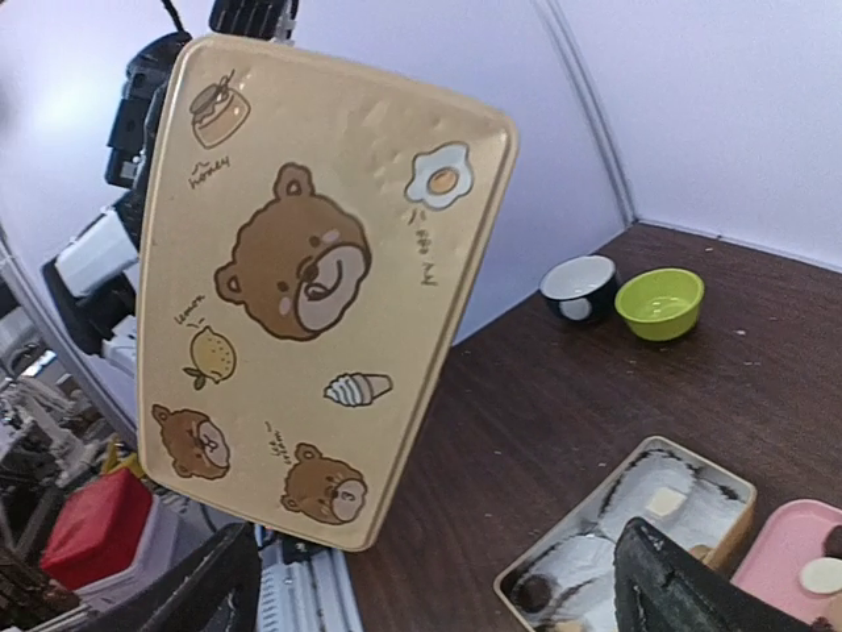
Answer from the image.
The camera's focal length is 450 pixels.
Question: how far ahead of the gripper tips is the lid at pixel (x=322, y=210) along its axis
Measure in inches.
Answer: 3.1in.

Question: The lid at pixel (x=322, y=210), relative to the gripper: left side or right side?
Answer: Left.

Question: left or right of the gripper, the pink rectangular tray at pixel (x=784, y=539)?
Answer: Right.

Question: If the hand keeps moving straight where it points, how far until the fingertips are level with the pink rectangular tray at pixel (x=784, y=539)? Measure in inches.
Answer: 3.4in.

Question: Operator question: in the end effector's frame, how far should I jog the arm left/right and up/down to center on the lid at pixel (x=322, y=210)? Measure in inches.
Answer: 1.4in left and 2.4in up.

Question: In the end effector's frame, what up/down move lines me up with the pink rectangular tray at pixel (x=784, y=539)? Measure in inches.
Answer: 6.7in down.

